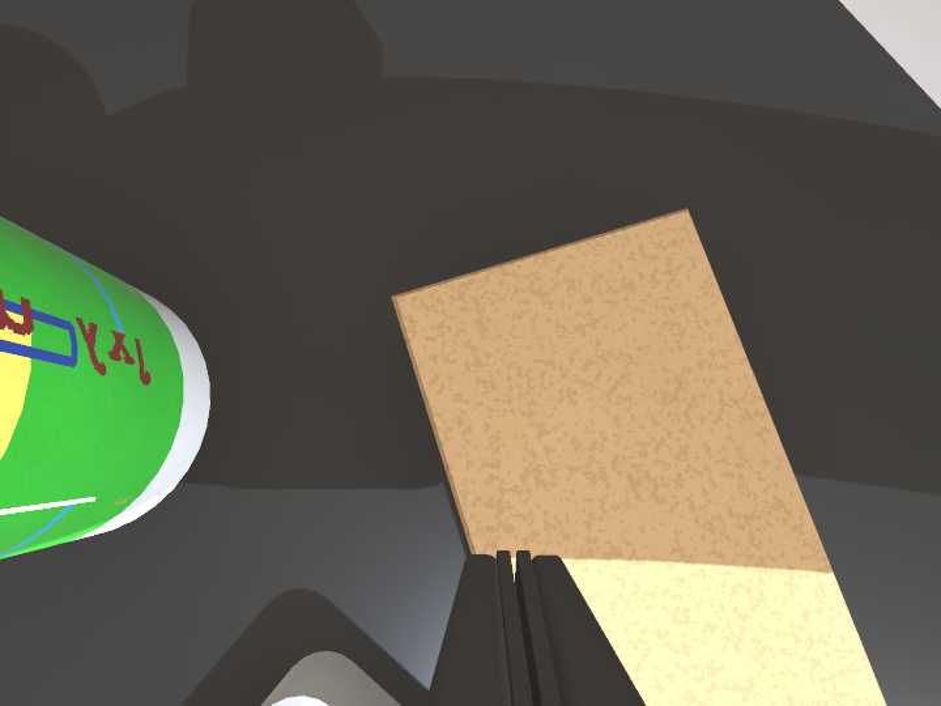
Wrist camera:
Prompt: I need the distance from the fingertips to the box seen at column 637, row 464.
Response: 4.5 cm, roughly.

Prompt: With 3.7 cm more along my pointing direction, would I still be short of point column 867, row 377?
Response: Yes

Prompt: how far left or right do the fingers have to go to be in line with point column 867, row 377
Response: Best guess: 10.2 cm right.

